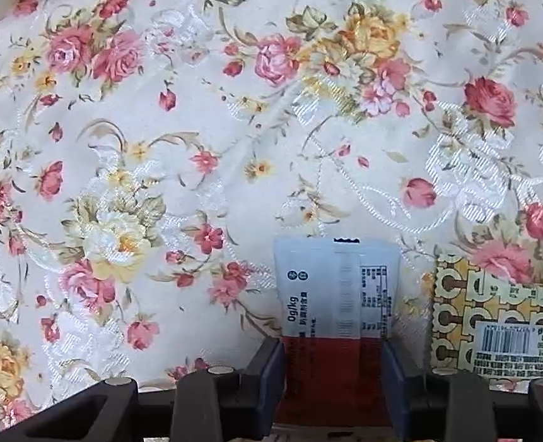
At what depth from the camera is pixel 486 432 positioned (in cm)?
7.0

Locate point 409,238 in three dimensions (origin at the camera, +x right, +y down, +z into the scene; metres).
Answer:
(0.055, 0.007, 0.183)

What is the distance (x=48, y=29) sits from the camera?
0.720 feet

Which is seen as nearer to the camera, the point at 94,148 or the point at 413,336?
the point at 413,336

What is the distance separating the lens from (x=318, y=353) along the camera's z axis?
0.172 metres

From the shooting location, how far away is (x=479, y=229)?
0.183 m

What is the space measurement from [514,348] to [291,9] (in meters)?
0.179

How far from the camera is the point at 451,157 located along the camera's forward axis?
18.8 centimetres

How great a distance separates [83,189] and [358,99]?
0.421 feet

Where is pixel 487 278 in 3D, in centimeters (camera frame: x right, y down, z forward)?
(8.1, 2.2, 16.5)

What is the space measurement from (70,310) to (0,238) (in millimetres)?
54

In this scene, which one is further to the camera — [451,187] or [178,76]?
[178,76]

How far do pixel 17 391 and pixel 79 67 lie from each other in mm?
157

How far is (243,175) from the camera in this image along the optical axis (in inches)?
7.67

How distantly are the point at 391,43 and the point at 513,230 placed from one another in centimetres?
9.9

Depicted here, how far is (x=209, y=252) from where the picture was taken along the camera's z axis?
19.1 centimetres

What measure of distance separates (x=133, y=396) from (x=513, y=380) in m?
0.139

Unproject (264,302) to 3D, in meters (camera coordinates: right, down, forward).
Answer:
(-0.003, 0.032, 0.185)

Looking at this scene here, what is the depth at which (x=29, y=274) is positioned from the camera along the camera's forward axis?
197mm

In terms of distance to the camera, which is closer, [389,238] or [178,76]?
[389,238]

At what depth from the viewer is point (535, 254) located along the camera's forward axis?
17.9cm
